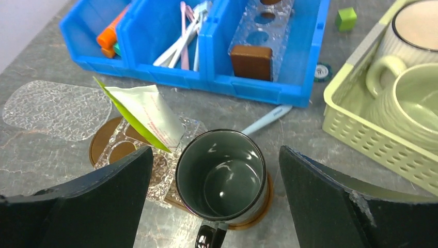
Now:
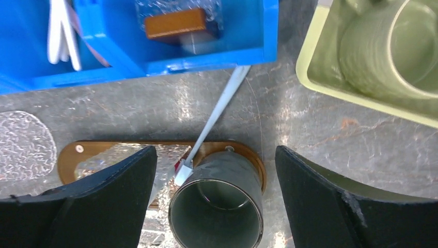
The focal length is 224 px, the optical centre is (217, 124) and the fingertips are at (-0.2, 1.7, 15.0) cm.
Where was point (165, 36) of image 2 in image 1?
[242, 56]
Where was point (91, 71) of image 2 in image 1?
[179, 69]
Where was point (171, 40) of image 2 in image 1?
[242, 68]
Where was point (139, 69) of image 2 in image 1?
[213, 74]
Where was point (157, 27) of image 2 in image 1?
[240, 50]
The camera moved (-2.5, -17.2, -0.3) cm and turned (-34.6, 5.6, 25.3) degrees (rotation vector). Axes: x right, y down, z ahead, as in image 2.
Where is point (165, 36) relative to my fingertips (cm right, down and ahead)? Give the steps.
In image 1: (242, 56)
Lens distortion: small
Corrected for the turn = (242, 56) rotated by (34.6, -5.6, -25.3) degrees = (138, -153)
Shift in y = -153 - 36 = -189 px
Pixels from centre = -153 - 124 = -277 px
Depth = (focal length * move down - pixels from centre * move ahead) / shift = (224 * (-17.2) - (-277) * (-0.3)) / (-189) = (-3852.8 - 83.1) / (-189) = -3935.9 / (-189) = 20.8 cm
Right of the camera = (x - centre x) * depth / focal length = (165 - 217) * 20.8 / 224 = -4.8 cm
Down from the camera = (y - centre y) * depth / focal length = (36 - 124) * 20.8 / 224 = -8.2 cm
From the fingertips = (right, down, depth) - fingertips = (-4.8, -8.2, 20.8) - (-0.2, 1.7, 15.0) = (-4.6, -9.9, 5.8) cm
Between the fingers? no
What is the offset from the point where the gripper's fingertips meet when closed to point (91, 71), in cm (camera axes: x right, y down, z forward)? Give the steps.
In image 1: (179, 69)
Lens distortion: small
Corrected for the turn = (179, 69) rotated by (34.6, -5.6, -25.3) degrees = (67, -83)
Shift in y = -83 - 71 = -154 px
Pixels from centre = -83 - 124 = -207 px
Depth = (focal length * move down - pixels from centre * move ahead) / shift = (224 * (-17.2) - (-207) * (-0.3)) / (-154) = (-3852.8 - 62.1) / (-154) = -3914.9 / (-154) = 25.4 cm
Right of the camera: about -14.5 cm
Down from the camera: about -6.1 cm
From the fingertips = (right, down, depth) - fingertips = (-14.5, -6.1, 25.4) - (-0.2, 1.7, 15.0) = (-14.3, -7.8, 10.4) cm
Between the fingers? no
